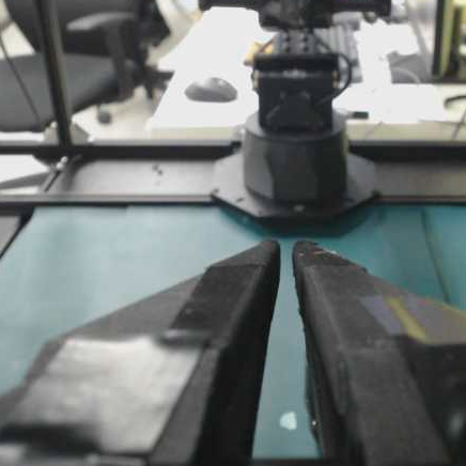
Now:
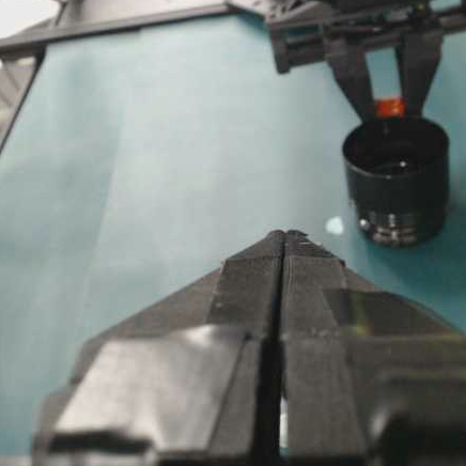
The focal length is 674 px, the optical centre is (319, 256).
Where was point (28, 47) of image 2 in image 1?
[16, 206]
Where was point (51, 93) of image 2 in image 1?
[32, 251]
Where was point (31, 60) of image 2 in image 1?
[16, 218]
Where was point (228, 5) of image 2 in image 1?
[213, 197]
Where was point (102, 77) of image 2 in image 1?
[83, 244]
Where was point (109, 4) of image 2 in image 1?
[102, 180]
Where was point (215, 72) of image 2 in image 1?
[192, 255]
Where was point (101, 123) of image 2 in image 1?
[75, 287]
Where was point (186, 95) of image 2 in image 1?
[162, 273]
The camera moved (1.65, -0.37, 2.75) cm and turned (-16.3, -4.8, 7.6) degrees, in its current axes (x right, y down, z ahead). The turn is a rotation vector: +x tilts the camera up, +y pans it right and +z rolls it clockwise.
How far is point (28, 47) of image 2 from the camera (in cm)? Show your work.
Match in image 1: (16, 206)
Lens distortion: too large to triangulate
Depth ≈ 78.9 cm
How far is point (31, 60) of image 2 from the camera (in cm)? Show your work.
Match in image 1: (16, 218)
Lens distortion: too large to triangulate
Depth ≈ 79.7 cm
